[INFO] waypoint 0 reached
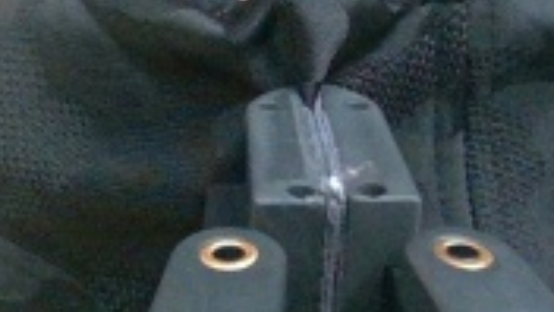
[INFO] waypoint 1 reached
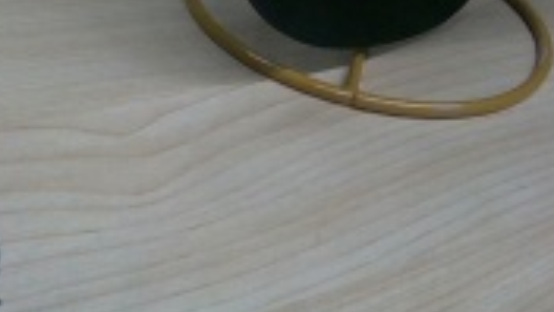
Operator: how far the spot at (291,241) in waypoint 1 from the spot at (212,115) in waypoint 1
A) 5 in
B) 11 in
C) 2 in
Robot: C
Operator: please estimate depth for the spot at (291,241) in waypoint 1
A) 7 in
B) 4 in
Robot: A
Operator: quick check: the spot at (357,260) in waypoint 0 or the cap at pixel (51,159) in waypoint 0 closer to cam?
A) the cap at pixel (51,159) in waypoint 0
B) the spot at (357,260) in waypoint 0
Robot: B
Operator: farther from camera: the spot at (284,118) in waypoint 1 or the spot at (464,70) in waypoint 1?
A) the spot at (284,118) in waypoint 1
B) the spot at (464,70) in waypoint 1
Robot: B
